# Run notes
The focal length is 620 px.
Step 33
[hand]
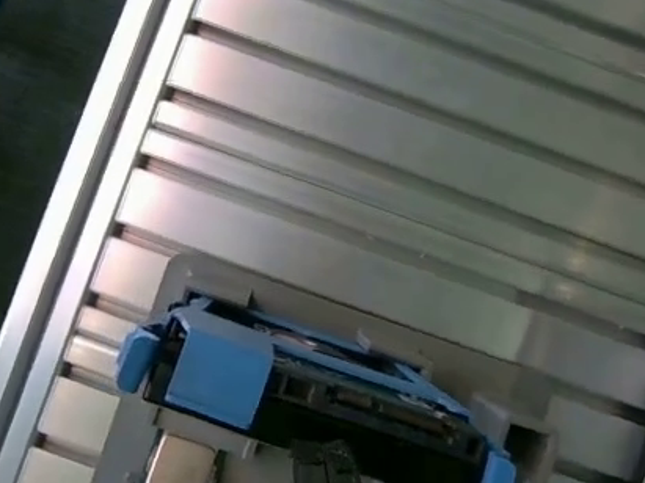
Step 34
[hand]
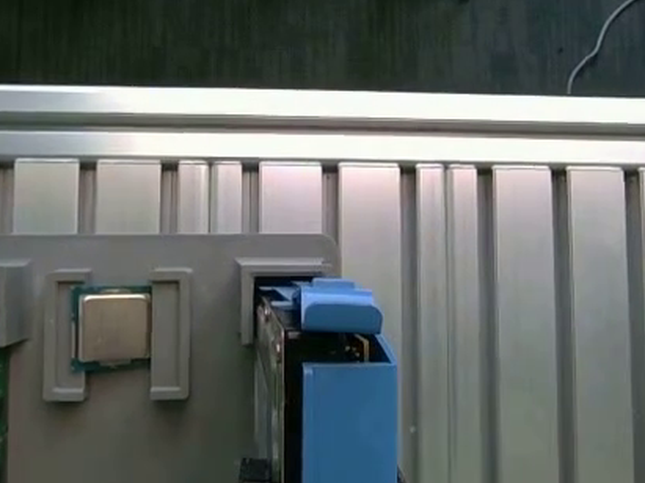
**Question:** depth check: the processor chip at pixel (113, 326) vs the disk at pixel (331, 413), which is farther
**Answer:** processor chip

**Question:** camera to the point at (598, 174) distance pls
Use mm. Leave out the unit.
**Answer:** 327

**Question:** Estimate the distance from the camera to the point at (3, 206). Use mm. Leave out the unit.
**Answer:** 287

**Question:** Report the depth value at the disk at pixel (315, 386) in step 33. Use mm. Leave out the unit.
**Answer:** 184

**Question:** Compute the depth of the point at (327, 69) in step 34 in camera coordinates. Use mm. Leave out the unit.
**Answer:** 1128

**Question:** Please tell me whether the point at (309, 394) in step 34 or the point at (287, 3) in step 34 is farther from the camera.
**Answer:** point at (287, 3) in step 34

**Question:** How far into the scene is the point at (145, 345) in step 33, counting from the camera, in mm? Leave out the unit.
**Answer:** 169

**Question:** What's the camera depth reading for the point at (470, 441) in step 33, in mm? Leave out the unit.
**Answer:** 188

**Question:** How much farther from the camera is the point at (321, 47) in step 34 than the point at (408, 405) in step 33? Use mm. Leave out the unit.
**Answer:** 931

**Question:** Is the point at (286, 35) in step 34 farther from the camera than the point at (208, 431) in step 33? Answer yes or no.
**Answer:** Yes

